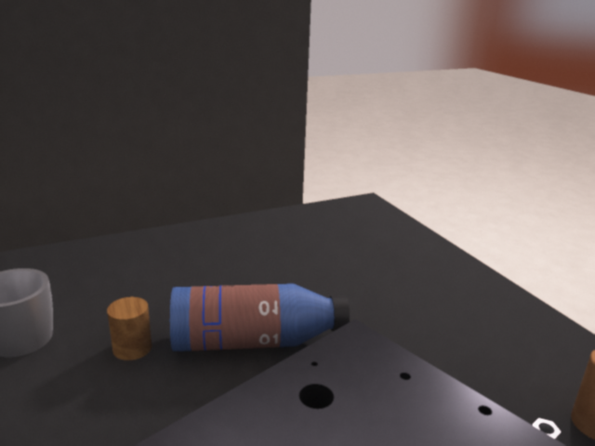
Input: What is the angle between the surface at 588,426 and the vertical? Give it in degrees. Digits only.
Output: 0
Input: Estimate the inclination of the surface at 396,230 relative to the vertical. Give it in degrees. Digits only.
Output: 90
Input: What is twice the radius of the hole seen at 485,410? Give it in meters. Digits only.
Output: 0.009
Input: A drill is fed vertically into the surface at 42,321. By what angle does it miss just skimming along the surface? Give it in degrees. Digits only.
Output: 5
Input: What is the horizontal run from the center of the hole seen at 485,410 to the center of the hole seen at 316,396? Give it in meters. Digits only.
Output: 0.108
